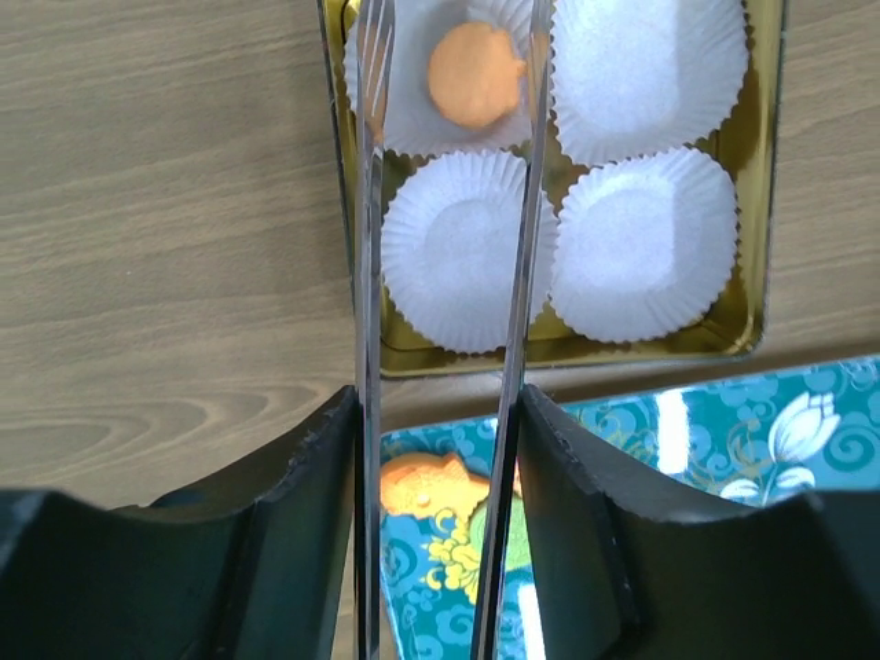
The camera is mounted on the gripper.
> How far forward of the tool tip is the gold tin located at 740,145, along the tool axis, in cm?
I'd say 11.9 centimeters.
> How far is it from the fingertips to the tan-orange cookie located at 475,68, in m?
About 0.152 meters from the tan-orange cookie located at 475,68.
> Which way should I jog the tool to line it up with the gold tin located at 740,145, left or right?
Easy: right.
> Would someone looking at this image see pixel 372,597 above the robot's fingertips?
No.
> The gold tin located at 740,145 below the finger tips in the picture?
No.
